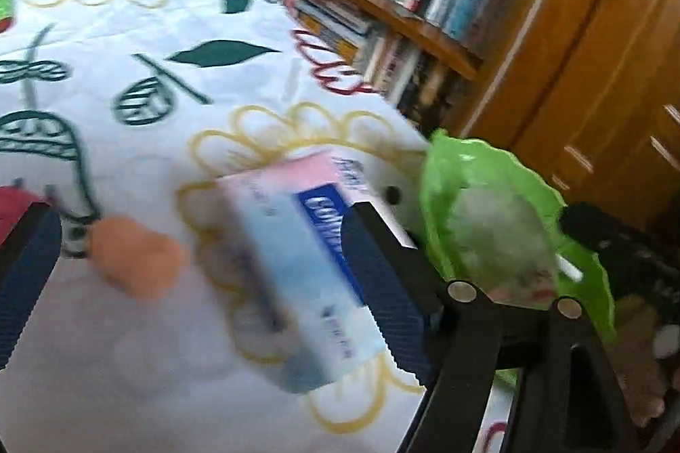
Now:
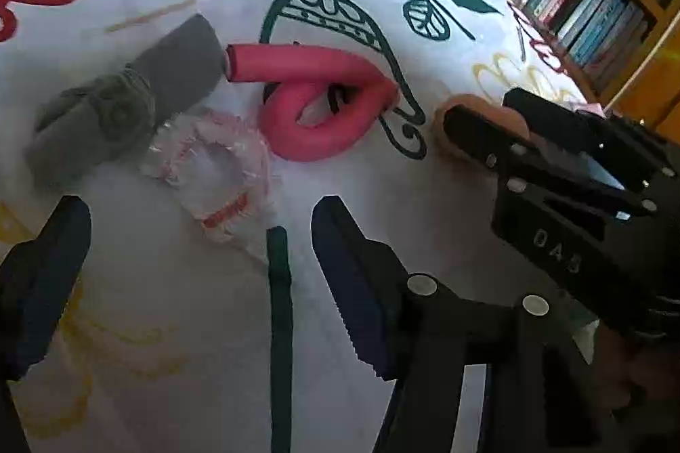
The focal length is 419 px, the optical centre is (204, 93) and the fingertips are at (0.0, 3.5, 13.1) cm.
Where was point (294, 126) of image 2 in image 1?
out of view
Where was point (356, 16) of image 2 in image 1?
[54, 129]
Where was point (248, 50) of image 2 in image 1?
out of view
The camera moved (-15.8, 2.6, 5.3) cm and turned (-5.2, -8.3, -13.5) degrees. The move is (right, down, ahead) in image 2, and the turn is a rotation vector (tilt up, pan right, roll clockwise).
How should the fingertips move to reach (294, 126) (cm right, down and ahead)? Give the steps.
In image 1: out of view, so can't triangulate
Depth by eye ≈ 15.9 cm
Right of the camera = (x − centre x) × depth / focal length = (294 − 204) × 15.9 / 419 = 3.4 cm
Down from the camera = (y − centre y) × depth / focal length = (126 − 93) × 15.9 / 419 = 1.3 cm
From the fingertips = (right, down, depth) − fingertips = (3.4, 1.3, 15.9) − (0.0, 3.5, 13.1) = (3.4, -2.2, 2.8) cm
Between the fingers? no
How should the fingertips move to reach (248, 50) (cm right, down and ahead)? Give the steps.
In image 1: out of view, so can't triangulate
Depth by eye ≈ 15.8 cm
Right of the camera = (x − centre x) × depth / focal length = (248 − 204) × 15.8 / 419 = 1.7 cm
Down from the camera = (y − centre y) × depth / focal length = (50 − 93) × 15.8 / 419 = -1.6 cm
From the fingertips = (right, down, depth) − fingertips = (1.7, -1.6, 15.8) − (0.0, 3.5, 13.1) = (1.7, -5.1, 2.7) cm
Between the fingers? no
